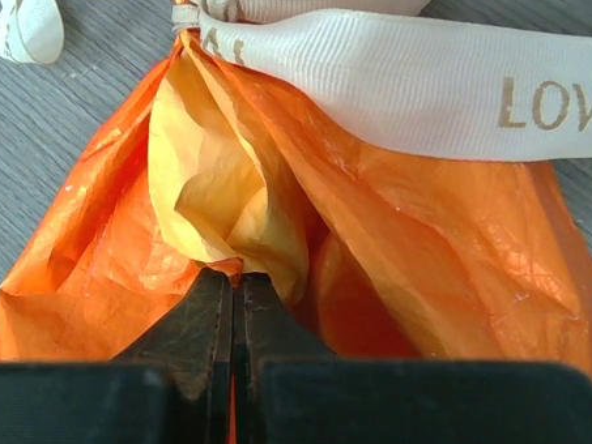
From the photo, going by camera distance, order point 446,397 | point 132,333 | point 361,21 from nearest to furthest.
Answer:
point 446,397, point 361,21, point 132,333

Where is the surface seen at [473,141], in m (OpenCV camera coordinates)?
(0.033, -0.015, 0.109)

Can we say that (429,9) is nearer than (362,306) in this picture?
No

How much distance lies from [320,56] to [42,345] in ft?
0.328

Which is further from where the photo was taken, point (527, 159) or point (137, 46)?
point (137, 46)

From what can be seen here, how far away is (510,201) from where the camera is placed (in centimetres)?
11.2

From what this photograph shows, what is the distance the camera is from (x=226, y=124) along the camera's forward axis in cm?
11.4

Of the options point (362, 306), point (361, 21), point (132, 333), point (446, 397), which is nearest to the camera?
point (446, 397)

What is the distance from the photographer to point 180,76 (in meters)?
0.115

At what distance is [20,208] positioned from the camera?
0.201 metres

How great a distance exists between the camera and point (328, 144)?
11.2 cm

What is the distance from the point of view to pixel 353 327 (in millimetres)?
120

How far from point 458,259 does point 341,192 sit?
1.06 inches

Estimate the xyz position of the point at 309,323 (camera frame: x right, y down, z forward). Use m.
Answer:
(0.003, 0.022, 0.125)

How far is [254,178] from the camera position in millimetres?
116

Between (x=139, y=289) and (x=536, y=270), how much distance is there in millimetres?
94

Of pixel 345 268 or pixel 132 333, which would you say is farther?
pixel 132 333

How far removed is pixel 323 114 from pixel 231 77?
0.063 ft

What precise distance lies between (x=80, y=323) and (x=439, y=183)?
9.6 centimetres

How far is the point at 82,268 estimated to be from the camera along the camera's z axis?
0.484 ft

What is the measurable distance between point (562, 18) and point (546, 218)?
0.067 meters

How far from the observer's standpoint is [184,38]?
0.372 feet

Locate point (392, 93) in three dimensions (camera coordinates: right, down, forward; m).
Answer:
(0.017, -0.023, 0.101)
